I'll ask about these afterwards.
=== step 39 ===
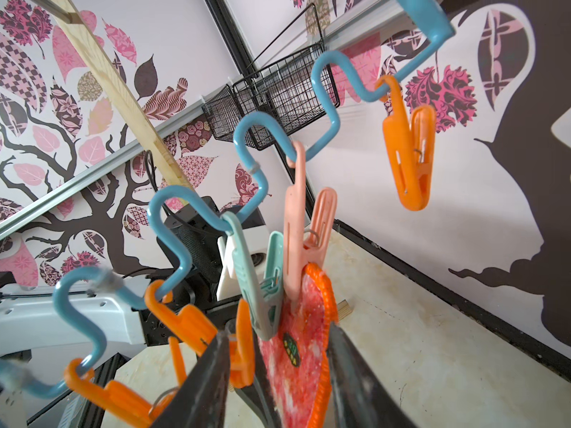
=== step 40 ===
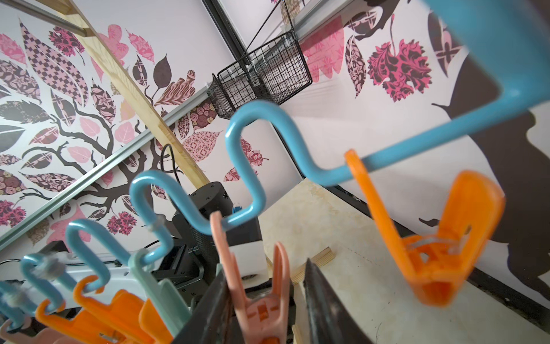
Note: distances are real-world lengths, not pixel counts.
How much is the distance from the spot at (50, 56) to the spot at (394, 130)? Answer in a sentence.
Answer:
They're about 856 mm apart.
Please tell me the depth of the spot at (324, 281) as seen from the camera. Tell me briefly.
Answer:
80 mm from the camera.
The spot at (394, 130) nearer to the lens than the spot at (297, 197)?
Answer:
Yes.
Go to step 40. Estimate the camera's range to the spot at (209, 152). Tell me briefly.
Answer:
Somewhere near 698 mm.
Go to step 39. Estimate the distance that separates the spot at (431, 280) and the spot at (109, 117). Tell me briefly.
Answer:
Approximately 790 mm.
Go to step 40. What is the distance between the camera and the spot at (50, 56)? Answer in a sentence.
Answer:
That's 522 mm.
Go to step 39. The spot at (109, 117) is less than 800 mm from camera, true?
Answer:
Yes.
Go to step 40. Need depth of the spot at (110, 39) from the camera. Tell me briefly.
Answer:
Looks like 549 mm.
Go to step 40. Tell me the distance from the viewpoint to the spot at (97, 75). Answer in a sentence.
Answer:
It's roughly 558 mm from the lens.
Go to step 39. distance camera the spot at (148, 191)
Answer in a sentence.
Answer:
The camera is 640 mm from the spot at (148, 191).
